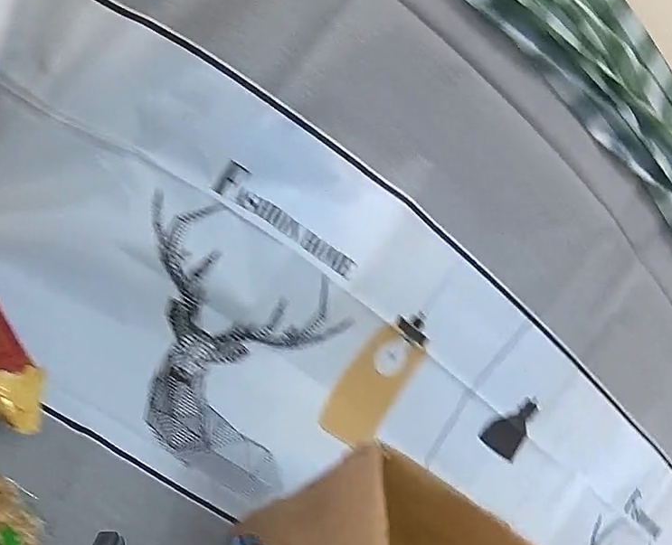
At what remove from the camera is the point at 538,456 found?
2.242ft

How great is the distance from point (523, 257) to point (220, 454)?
0.325 metres

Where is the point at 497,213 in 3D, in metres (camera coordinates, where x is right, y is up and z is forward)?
(0.144, 0.055, 0.586)

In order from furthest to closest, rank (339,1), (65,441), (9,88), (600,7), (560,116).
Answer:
1. (600,7)
2. (560,116)
3. (339,1)
4. (9,88)
5. (65,441)

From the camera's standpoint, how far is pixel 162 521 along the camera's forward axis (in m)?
0.393

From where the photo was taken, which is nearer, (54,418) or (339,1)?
(54,418)

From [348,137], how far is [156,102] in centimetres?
15.1

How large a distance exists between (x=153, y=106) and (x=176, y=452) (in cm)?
25.0

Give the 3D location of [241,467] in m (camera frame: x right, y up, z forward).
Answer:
(-0.069, -0.146, 0.485)

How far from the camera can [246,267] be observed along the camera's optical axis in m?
0.514

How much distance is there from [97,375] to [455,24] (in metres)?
0.384

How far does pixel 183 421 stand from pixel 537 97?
39.6 cm

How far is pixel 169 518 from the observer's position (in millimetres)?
400

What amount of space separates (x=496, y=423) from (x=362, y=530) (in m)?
0.355

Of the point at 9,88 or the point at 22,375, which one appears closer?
the point at 22,375

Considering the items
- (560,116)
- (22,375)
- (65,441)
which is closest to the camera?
(22,375)

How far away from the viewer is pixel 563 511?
2.321 ft

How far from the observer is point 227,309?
51.7 cm

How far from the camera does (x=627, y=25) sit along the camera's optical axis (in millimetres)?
682

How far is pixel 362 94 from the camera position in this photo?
1.696 feet

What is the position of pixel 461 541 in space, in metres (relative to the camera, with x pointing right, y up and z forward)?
(0.096, -0.186, 0.448)

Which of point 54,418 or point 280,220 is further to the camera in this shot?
point 280,220

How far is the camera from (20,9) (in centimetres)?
41.1
